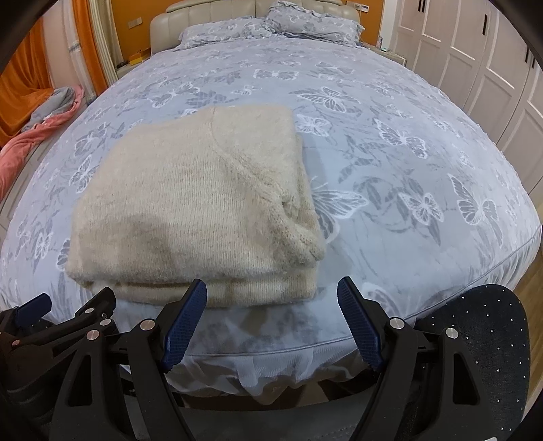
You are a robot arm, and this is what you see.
Question: i need the depth for the spot at column 180, row 380
Roughly is fine. Answer in a sentence.
Answer: The spot at column 180, row 380 is at a depth of 0.17 m.

Question: How far would I have to move to get from the spot at column 328, row 94 to the spot at column 275, row 193 in a straight line? Roughly is fine. Answer in a sentence.
Answer: The distance from the spot at column 328, row 94 to the spot at column 275, row 193 is 0.41 m.

Question: How much more distant from the viewpoint is the spot at column 225, row 130 than the spot at column 275, row 193? Roughly is fine. Answer in a sentence.
Answer: From the viewpoint, the spot at column 225, row 130 is farther than the spot at column 275, row 193 by approximately 0.07 m.

